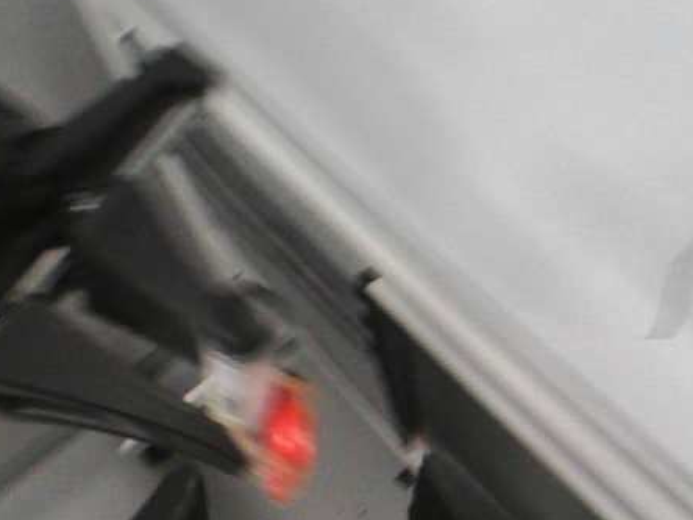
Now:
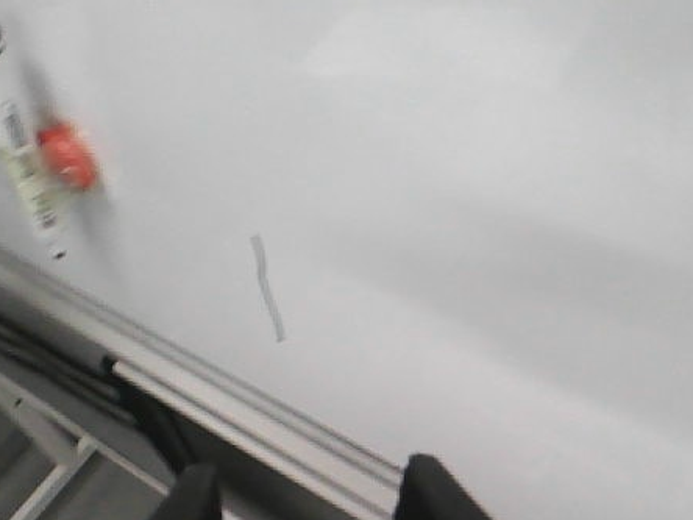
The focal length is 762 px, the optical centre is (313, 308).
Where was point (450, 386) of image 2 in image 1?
out of view
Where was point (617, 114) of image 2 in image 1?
out of view
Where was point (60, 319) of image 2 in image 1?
[332, 222]
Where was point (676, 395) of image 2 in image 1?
out of view
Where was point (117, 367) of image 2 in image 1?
[376, 285]
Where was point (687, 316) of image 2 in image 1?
out of view
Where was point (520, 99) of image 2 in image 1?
out of view
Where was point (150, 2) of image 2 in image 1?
out of view
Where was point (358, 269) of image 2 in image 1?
out of view
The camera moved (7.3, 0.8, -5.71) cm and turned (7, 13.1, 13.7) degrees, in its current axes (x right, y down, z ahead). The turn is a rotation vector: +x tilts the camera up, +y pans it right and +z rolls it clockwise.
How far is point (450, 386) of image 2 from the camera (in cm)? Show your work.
In image 1: out of view, so can't triangulate
Depth ≈ 27.7 cm
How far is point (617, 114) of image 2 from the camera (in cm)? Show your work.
In image 1: out of view, so can't triangulate
Depth ≈ 15.8 cm
